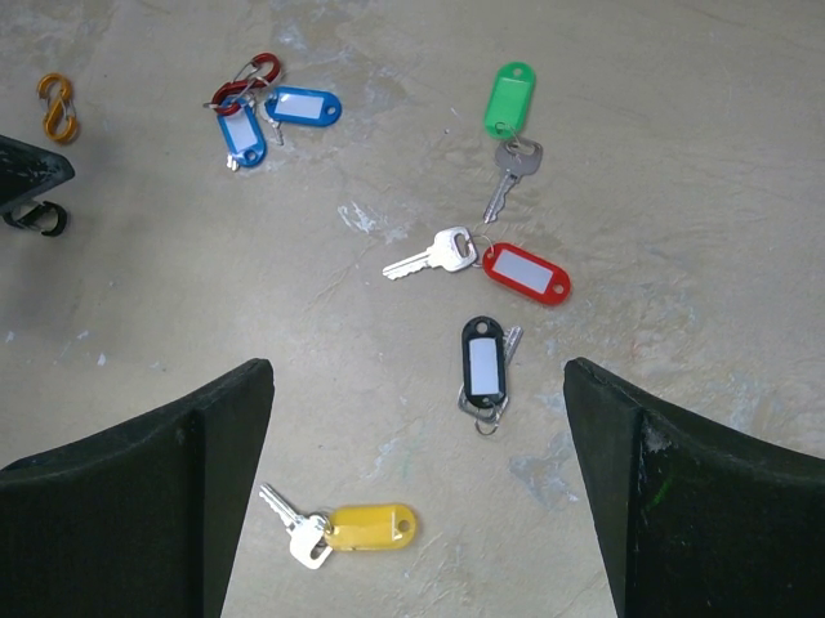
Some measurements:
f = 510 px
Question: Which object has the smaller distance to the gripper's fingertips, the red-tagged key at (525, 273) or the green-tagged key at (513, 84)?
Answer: The red-tagged key.

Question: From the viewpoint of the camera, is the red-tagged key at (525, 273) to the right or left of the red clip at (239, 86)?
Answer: Right.

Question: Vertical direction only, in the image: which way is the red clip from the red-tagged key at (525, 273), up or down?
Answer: Up.

